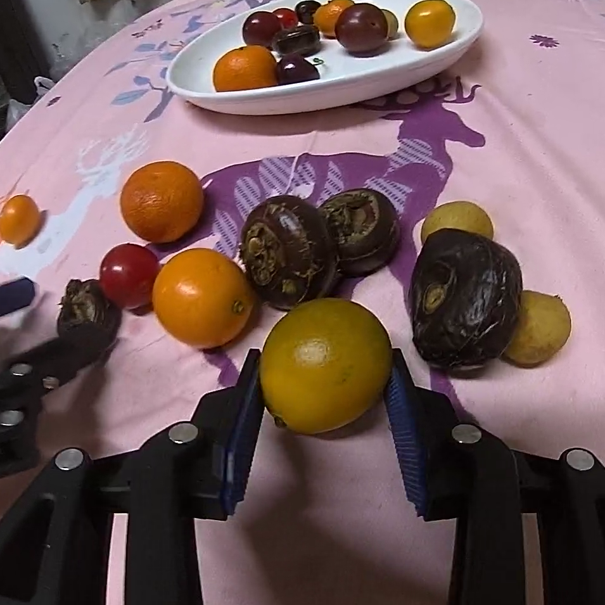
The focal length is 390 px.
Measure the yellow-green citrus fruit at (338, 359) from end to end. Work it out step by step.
True size ≈ 3.8 cm
Opposite edges: (261, 388), (390, 340)
Apparent size = √((390 − 261)² + (388 − 340)²) = 138 px
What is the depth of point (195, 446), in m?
0.073
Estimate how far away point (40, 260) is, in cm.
21.6
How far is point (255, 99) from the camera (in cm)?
20.2
